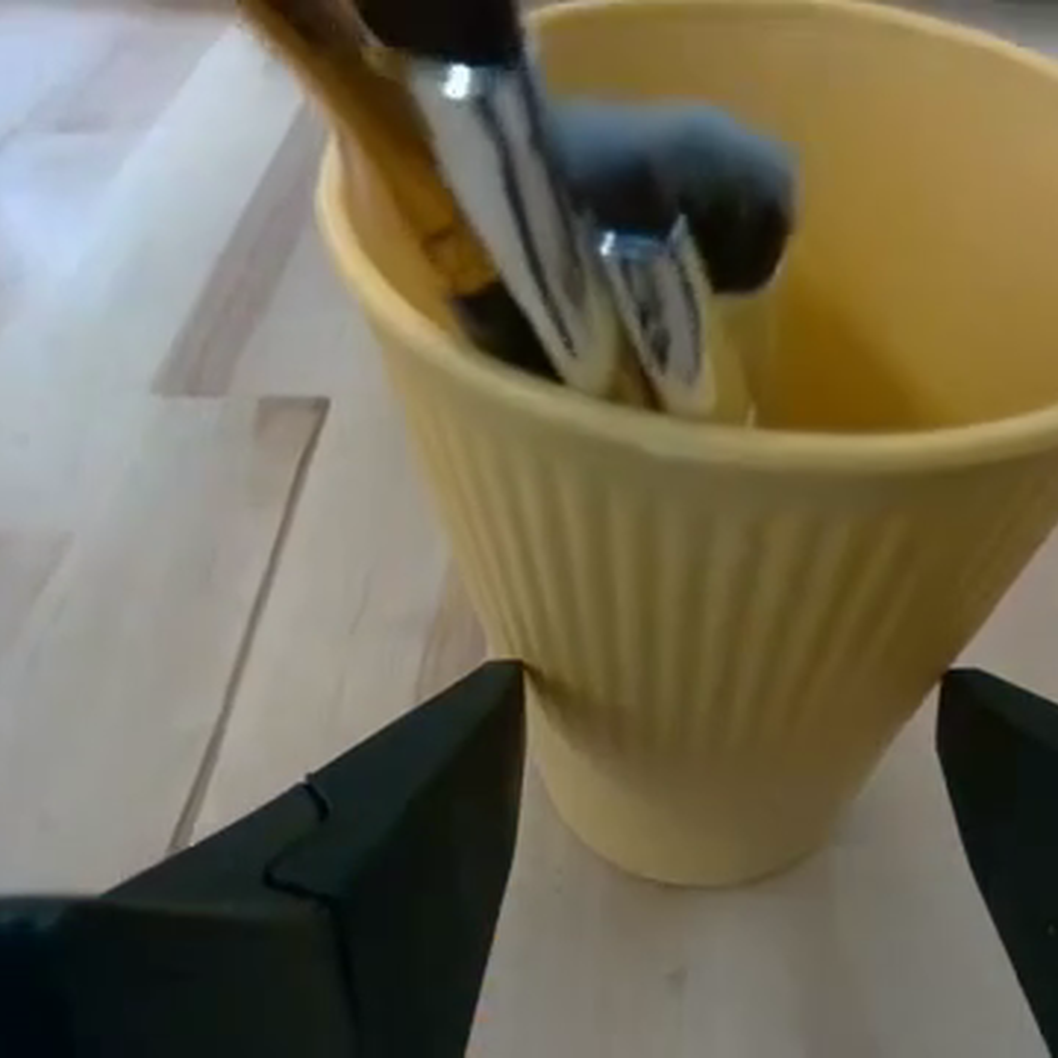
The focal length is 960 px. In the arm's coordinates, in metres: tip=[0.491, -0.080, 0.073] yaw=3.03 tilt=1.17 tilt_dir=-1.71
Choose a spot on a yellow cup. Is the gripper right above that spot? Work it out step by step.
Yellow cup: at (774, 442)
Going straight down, the gripper lands at: (718, 802)
Error right in the picture ≈ -0.004 m
Error up in the picture ≈ -0.015 m (as if seen from straight overhead; perspective puts the point's pixel above the landing spot)
Picture right, in the arm's axes = (cos(yaw), sin(yaw)) = (cos(3.03), sin(3.03)) = (-0.994, 0.111)
Picture up, in the arm's axes = (-sin(yaw), cos(yaw)) = (-0.111, -0.994)
Move = error right * picture right + error up * picture up = -0.004 * (-0.994, 0.111) + (-0.015) * (-0.111, -0.994) = (0.006, 0.014) m
Goal = tip + move = (0.491, -0.080) + (0.006, 0.014) = (0.497, -0.066) m
Distance to move = sqrt(0.006^2 + 0.014^2) = 0.015 m
Lined up (within 0.02 m)? 0.015 < 0.02, so yes
